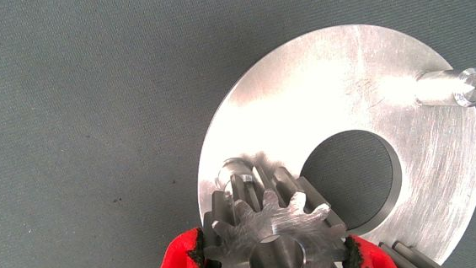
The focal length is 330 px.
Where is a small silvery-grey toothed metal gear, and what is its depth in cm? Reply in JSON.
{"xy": [279, 253], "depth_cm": 9.5}
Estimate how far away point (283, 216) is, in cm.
8.9
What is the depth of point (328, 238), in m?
0.092
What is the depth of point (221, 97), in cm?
13.3
